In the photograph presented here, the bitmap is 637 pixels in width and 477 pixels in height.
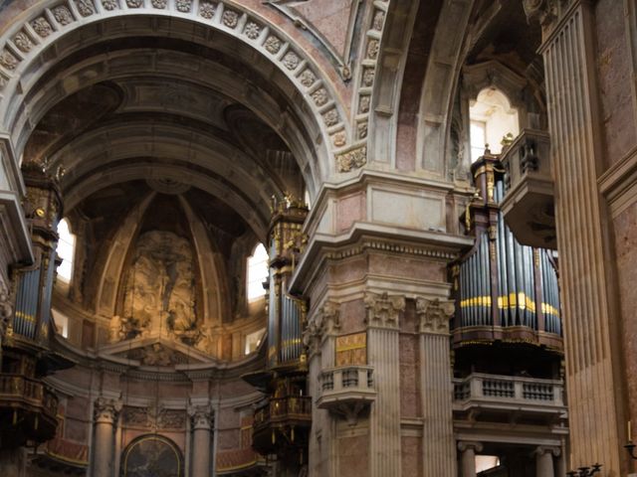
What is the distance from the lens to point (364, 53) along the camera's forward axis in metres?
21.8

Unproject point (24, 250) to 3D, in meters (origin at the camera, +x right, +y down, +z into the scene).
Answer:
(-6.34, 0.27, 21.59)

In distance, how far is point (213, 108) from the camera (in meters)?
26.3

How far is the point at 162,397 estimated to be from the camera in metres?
30.5

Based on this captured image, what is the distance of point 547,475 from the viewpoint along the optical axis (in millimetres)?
19844

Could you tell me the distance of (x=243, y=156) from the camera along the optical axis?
27.8 metres

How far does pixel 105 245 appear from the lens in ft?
103

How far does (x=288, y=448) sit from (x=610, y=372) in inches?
590

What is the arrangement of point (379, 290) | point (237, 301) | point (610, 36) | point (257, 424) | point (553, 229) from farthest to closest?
1. point (237, 301)
2. point (257, 424)
3. point (379, 290)
4. point (553, 229)
5. point (610, 36)

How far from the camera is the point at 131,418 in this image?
30.1 metres

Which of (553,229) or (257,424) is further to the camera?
(257,424)

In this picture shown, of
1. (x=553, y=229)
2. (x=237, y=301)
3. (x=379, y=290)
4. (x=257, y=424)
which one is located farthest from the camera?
(x=237, y=301)

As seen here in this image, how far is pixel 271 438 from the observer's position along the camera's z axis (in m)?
23.5

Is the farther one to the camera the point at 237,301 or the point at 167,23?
the point at 237,301

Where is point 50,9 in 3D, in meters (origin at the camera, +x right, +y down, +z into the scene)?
(-5.58, -4.77, 20.84)

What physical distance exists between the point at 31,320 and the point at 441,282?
9784mm

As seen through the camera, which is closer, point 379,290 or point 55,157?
point 379,290

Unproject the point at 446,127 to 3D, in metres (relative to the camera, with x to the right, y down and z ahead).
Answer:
(2.78, -2.41, 21.75)

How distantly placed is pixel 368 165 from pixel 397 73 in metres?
2.14

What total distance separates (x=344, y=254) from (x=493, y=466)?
7940 millimetres

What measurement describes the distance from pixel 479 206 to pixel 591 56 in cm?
1043

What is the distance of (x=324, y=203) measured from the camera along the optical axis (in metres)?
21.6

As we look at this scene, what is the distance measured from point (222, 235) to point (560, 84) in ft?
71.8
